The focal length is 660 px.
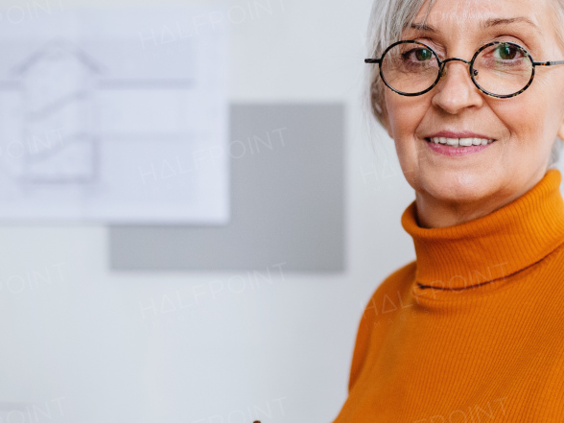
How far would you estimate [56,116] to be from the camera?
4.36 ft

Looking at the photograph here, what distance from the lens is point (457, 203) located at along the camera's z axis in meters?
0.76

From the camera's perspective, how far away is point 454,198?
2.33ft

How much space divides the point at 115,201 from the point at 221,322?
0.30 m

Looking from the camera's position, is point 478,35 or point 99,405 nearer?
point 478,35

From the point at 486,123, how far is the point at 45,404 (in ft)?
3.35

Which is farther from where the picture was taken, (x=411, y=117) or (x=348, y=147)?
(x=348, y=147)

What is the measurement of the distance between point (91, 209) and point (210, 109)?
0.97 ft

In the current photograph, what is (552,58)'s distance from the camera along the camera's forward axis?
27.4 inches

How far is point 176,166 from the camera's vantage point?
1.29 metres

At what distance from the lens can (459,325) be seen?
2.35 ft

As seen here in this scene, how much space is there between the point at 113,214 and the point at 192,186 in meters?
0.16

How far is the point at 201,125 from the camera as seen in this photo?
1284mm

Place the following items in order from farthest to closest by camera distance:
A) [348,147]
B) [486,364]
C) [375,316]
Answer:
[348,147], [375,316], [486,364]

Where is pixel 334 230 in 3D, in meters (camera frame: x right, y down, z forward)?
(0.10, 0.04, 1.24)

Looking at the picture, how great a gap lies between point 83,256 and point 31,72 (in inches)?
14.3

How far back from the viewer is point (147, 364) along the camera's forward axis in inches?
50.9

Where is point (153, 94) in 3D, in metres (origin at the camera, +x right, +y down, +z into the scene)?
(-0.24, -0.22, 1.30)

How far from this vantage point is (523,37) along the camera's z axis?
683 mm

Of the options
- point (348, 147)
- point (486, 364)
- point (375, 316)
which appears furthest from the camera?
point (348, 147)

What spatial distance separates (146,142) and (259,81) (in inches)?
9.6

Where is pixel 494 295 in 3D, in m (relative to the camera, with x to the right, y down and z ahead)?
(0.23, 0.09, 0.70)
